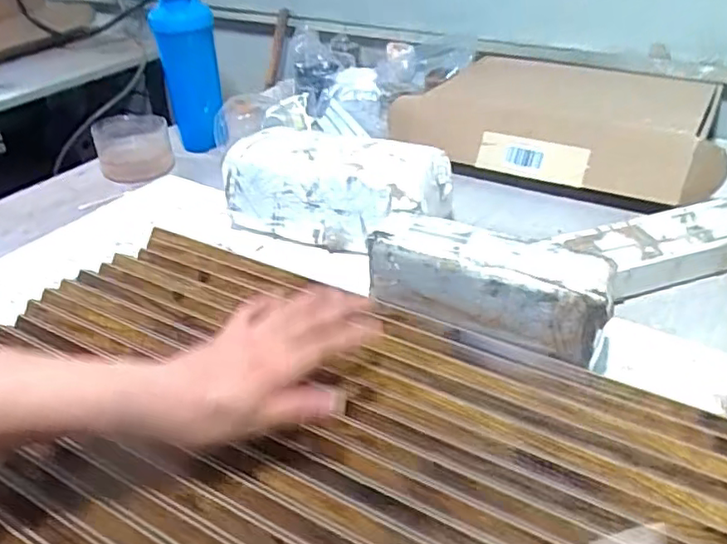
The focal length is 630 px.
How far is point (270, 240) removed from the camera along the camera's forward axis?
2.566 ft

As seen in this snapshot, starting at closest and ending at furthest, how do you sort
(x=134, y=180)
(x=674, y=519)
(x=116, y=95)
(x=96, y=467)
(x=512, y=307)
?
(x=674, y=519), (x=96, y=467), (x=512, y=307), (x=134, y=180), (x=116, y=95)

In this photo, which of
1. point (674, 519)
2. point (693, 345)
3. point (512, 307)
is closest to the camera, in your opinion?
point (674, 519)

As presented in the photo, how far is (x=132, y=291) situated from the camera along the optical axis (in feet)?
2.026

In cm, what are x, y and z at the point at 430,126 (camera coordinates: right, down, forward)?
(10.6, -23.1, 99.4)

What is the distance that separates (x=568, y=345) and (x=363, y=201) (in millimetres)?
285

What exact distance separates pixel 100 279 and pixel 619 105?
2.402ft

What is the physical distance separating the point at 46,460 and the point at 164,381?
12.5cm

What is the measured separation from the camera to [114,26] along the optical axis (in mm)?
2110

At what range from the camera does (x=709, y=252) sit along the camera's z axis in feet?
2.137

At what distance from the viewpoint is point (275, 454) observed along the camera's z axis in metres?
0.436

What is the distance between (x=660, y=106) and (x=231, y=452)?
2.424 ft

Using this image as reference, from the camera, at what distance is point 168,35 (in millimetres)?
1001

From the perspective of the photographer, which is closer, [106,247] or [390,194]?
[390,194]

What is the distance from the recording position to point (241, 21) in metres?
1.814

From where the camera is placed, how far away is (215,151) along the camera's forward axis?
1.045 meters

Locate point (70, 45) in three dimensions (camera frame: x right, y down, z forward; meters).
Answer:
(-0.986, -0.765, 2.113)

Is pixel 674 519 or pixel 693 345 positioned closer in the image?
pixel 674 519

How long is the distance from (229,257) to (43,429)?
0.313 meters

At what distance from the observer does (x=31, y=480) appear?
0.424 m

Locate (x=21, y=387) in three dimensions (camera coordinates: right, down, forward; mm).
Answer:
(-196, 66, 360)

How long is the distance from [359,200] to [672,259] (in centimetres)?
33.3

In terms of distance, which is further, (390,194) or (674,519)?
(390,194)
